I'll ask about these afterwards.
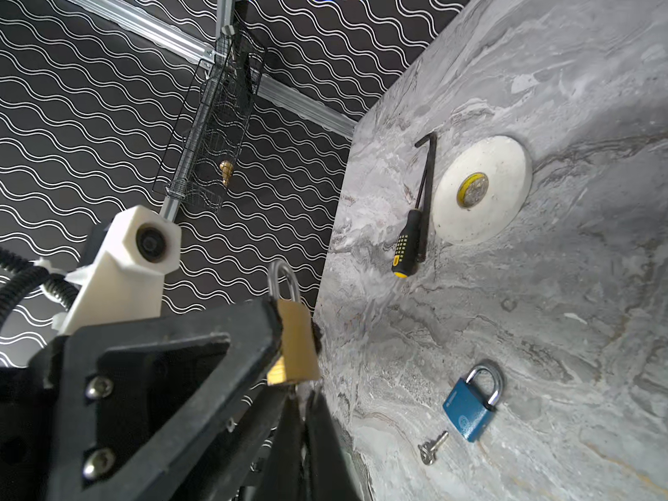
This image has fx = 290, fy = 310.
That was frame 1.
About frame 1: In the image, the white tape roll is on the right.
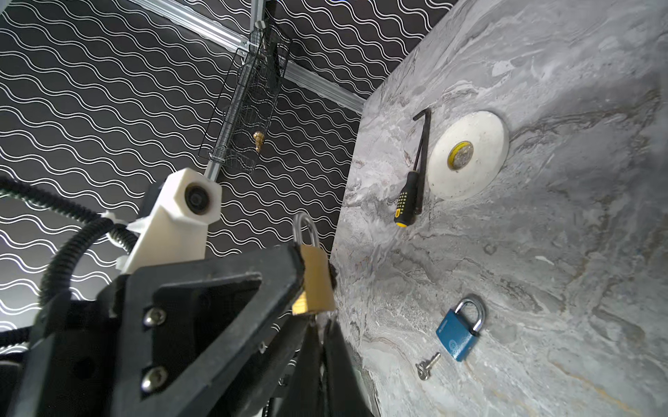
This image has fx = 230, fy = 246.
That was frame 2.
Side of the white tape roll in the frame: right.
